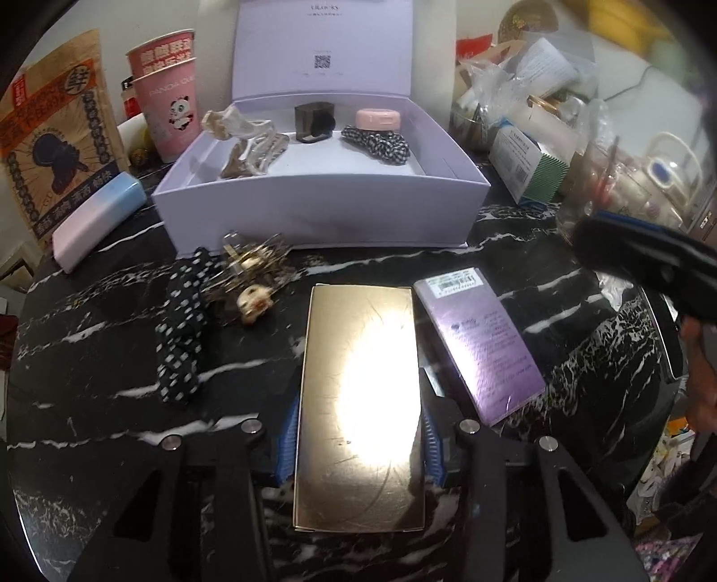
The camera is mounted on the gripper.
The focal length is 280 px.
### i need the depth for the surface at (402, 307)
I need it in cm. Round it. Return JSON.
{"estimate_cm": 12}

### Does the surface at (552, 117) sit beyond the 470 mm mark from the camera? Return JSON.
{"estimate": false}

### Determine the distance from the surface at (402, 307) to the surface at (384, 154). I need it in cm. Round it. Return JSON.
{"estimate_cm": 21}

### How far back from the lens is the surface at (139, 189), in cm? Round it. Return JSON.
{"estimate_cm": 19}

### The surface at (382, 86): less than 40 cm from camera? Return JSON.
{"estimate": true}

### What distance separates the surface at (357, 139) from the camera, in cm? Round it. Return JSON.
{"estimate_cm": 27}

